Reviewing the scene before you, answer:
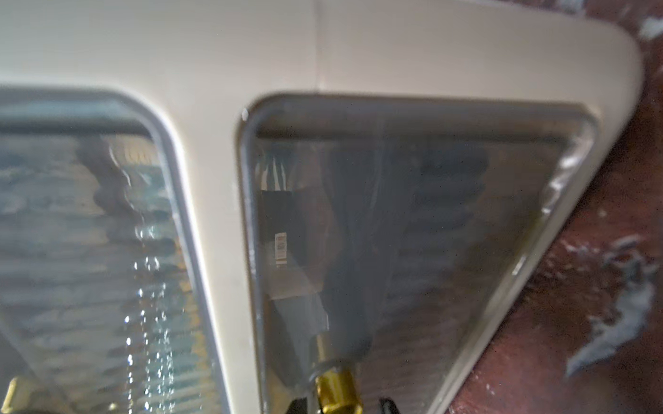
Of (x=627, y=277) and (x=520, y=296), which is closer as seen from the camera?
(x=627, y=277)

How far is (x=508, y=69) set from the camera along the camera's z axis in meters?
0.06

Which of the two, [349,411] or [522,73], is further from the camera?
[349,411]

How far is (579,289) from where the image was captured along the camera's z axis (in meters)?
0.08

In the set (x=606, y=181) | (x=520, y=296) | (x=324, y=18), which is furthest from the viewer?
(x=520, y=296)

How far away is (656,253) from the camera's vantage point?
6.5 cm

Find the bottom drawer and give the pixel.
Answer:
(408, 247)

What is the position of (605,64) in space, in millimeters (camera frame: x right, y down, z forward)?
(52, -25, 61)

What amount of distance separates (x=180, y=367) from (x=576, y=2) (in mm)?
130

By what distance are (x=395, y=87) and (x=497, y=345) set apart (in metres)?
0.10

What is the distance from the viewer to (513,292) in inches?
3.55

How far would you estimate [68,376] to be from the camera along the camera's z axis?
0.243 ft

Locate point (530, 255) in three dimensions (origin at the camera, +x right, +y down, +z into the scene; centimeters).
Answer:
(5.3, 1.2, 8.3)

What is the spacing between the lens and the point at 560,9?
0.09 metres

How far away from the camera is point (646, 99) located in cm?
6.7

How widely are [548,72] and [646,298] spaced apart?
0.05 m

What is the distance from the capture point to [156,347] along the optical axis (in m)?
0.07
